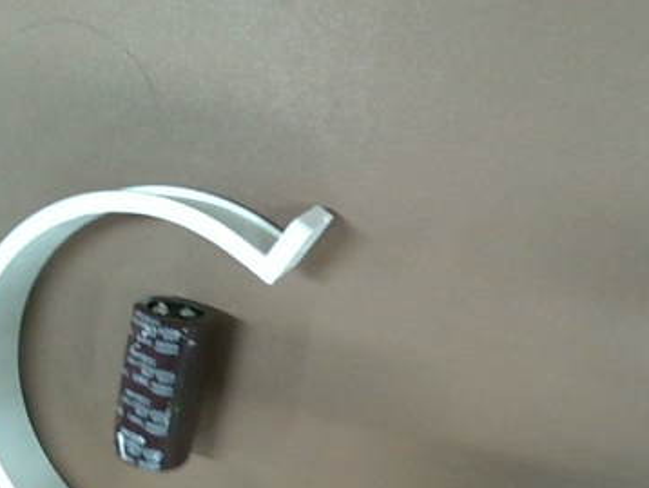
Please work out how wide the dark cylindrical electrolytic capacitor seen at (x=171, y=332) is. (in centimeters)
2.9 centimeters
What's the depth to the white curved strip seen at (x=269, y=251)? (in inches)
9.4 inches
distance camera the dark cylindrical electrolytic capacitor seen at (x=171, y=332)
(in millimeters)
247 millimeters
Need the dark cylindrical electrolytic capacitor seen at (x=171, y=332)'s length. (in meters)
0.064 meters
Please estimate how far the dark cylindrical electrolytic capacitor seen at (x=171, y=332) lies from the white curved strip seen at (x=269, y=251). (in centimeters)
4.6 centimeters
